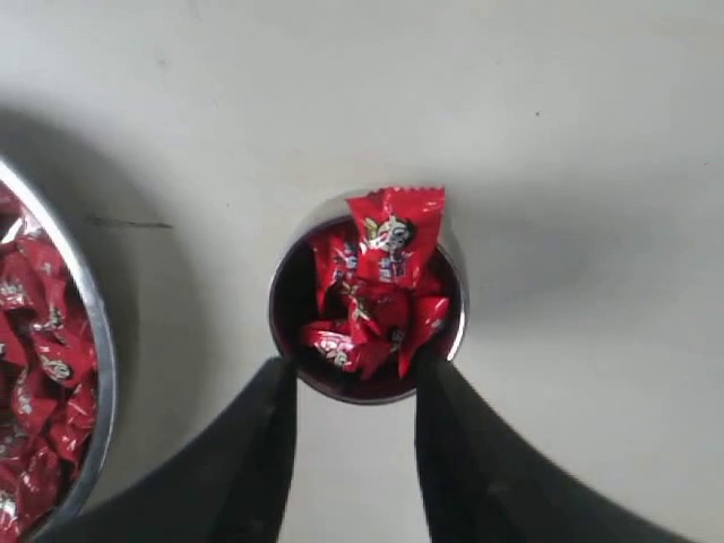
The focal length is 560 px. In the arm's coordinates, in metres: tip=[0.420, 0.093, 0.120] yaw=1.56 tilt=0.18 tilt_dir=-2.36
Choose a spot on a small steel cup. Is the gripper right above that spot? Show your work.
Small steel cup: pixel (292, 302)
Where the gripper would land: (379, 303)
Offset right in the image ≈ -0.031 m
Offset up in the image ≈ -0.004 m
Image right, in the arm's axes = (cos(yaw), sin(yaw)) = (cos(1.56), sin(1.56)) = (0.011, 1.000)
Image up, in the arm's axes = (-sin(yaw), cos(yaw)) = (-1.000, 0.011)
Move = offset right × image right + offset up × image up = -0.031 × (0.011, 1.000) + (-0.004) × (-1.000, 0.011) = (0.004, -0.031) m
Target = tip + move = (0.420, 0.093) + (0.004, -0.031) = (0.424, 0.062) m
Length of the move = √(0.004² + (-0.031)²) = 0.031 m
Lined up (within 0.02 m)? 0.031 ≥ 0.02, so no
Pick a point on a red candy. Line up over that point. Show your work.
Red candy: pixel (398, 221)
Where the gripper would land: (379, 303)
Offset right in the image ≈ 0.005 m
Offset up in the image ≈ 0.029 m
Image right, in the arm's axes = (cos(yaw), sin(yaw)) = (cos(1.56), sin(1.56)) = (0.011, 1.000)
Image up, in the arm's axes = (-sin(yaw), cos(yaw)) = (-1.000, 0.011)
Move = offset right × image right + offset up × image up = 0.005 × (0.011, 1.000) + 0.029 × (-1.000, 0.011) = (-0.029, 0.005) m
Target = tip + move = (0.420, 0.093) + (-0.029, 0.005) = (0.391, 0.098) m
Length of the move = √((-0.029)² + 0.005²) = 0.029 m
Lined up before moving (within 0.02 m)? 0.029 ≥ 0.02, so no
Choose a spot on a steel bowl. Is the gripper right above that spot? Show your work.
Steel bowl: pixel (28, 195)
Where the gripper would land: (379, 303)
Offset right in the image ≈ -0.147 m
Offset up in the image ≈ 0.023 m
Image right, in the arm's axes = (cos(yaw), sin(yaw)) = (cos(1.56), sin(1.56)) = (0.011, 1.000)
Image up, in the arm's axes = (-sin(yaw), cos(yaw)) = (-1.000, 0.011)
Move = offset right × image right + offset up × image up = -0.147 × (0.011, 1.000) + 0.023 × (-1.000, 0.011) = (-0.025, -0.147) m
Target = tip + move = (0.420, 0.093) + (-0.025, -0.147) = (0.395, -0.054) m
Length of the move = √((-0.025)² + (-0.147)²) = 0.149 m
Lined up (within 0.02 m)? 0.149 ≥ 0.02, so no
